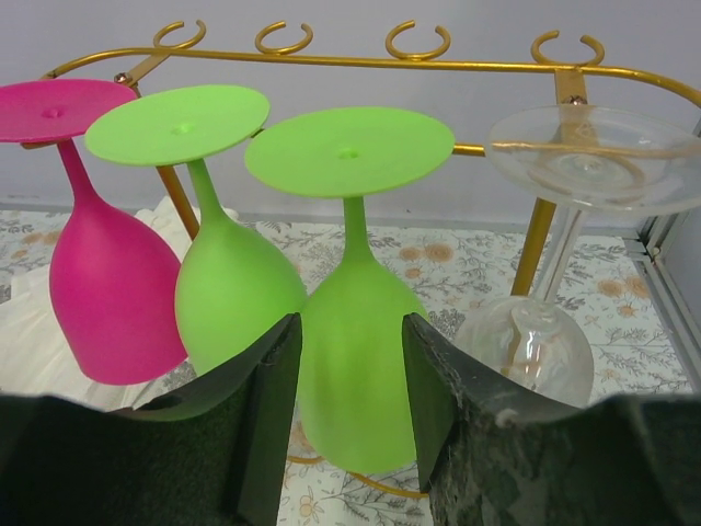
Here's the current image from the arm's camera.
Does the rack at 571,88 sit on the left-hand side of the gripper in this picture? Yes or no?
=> no
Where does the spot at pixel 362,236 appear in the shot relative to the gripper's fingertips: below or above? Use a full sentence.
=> The spot at pixel 362,236 appears above the gripper's fingertips in the shot.
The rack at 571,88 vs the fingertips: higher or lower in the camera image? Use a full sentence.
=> In the camera image, the rack at 571,88 appears higher than the fingertips.
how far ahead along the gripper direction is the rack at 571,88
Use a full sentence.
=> Only counting the approach direction, the rack at 571,88 is forward of the fingertip plane by 101 mm.
